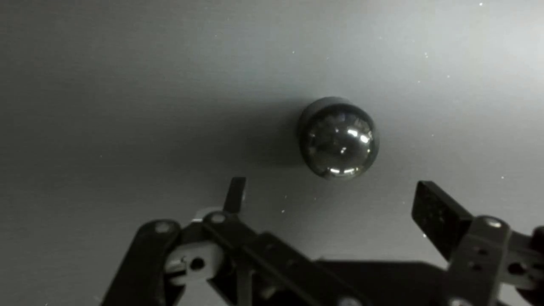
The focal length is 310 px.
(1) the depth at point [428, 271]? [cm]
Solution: 9.2 cm
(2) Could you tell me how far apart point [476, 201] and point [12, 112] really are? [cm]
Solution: 37.6 cm
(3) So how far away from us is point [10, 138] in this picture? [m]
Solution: 0.249 m
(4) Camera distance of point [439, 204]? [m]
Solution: 0.135 m
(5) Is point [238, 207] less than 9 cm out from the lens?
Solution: No
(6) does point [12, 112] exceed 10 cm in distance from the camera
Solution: Yes
